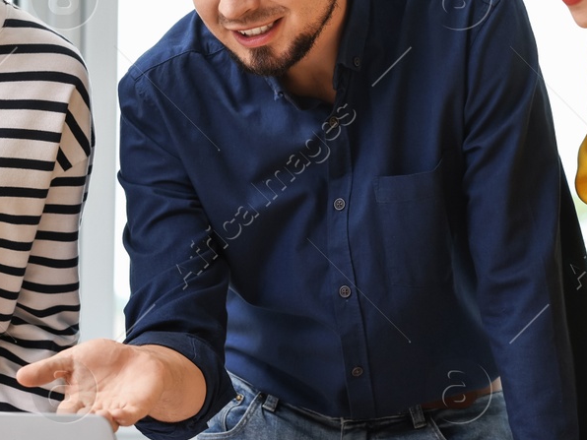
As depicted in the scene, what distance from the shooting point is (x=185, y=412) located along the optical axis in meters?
1.47

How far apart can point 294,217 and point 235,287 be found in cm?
13

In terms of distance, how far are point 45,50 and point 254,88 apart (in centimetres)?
26

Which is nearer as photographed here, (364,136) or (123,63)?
(364,136)

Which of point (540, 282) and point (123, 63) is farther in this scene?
point (123, 63)

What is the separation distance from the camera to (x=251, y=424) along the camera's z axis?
166cm

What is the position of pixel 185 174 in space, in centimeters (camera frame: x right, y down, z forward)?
(-13, -6, 167)

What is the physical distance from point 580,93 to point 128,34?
1.28 meters

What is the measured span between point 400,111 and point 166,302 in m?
0.36

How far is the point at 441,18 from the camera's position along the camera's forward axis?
1633 millimetres

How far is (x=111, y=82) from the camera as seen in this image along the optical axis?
2.91m

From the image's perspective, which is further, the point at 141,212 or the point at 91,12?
the point at 91,12

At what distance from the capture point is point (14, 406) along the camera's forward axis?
1559mm

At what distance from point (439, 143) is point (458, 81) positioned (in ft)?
0.25

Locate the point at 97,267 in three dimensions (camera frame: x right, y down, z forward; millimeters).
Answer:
(-419, 101, 2886)

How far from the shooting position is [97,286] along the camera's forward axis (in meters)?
2.89

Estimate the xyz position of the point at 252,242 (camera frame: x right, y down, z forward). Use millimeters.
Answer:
(-50, 28, 1661)

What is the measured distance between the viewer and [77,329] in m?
1.59

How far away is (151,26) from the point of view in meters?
2.97

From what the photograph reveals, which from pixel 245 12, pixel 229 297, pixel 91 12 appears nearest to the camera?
pixel 245 12

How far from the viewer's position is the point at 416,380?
161 cm

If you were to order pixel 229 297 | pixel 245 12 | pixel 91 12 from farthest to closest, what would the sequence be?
pixel 91 12, pixel 229 297, pixel 245 12

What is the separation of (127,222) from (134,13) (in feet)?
4.42
